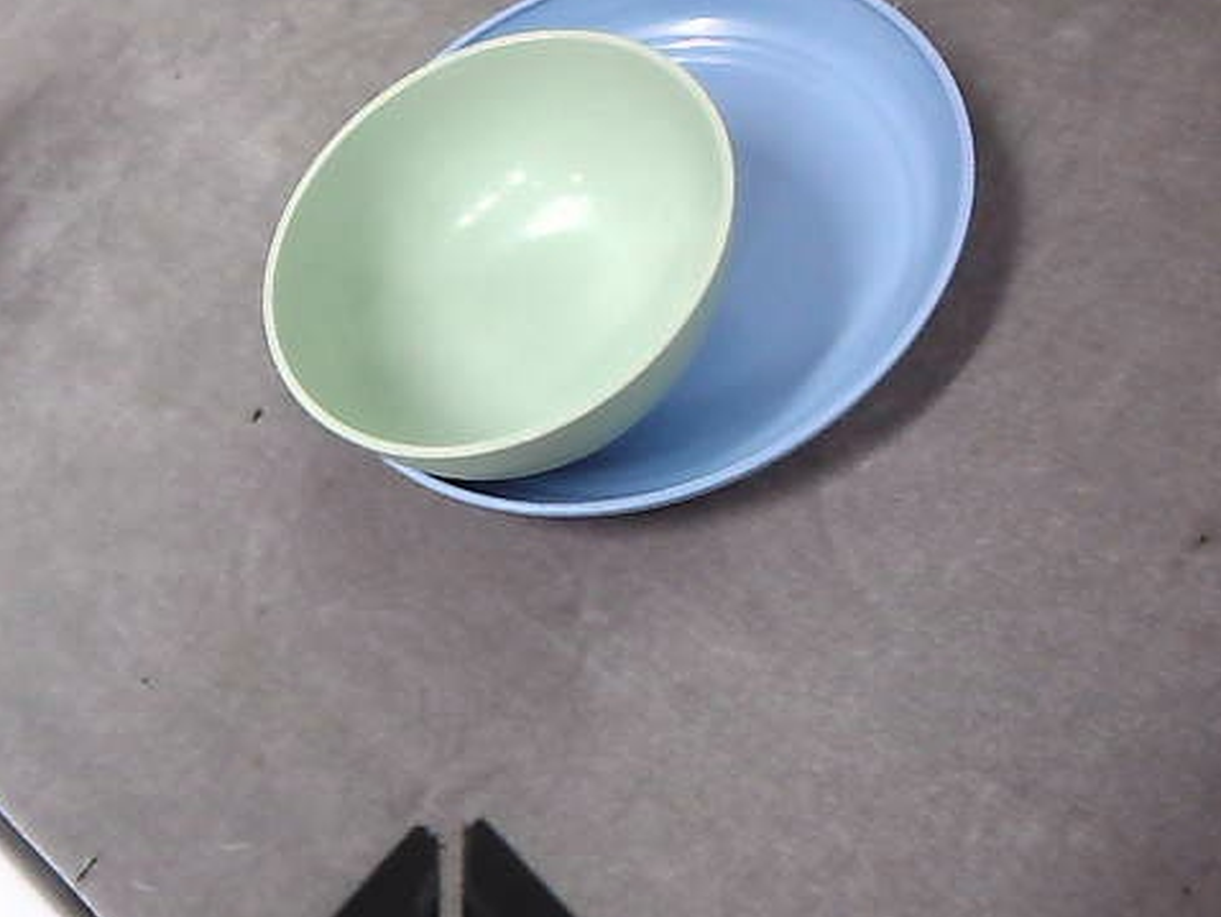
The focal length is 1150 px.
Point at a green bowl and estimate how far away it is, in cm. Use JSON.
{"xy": [504, 246], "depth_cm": 37.4}
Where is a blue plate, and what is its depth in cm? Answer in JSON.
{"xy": [831, 231], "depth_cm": 33.3}
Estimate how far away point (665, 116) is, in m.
0.319
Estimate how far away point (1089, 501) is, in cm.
29.0
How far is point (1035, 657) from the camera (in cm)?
28.0
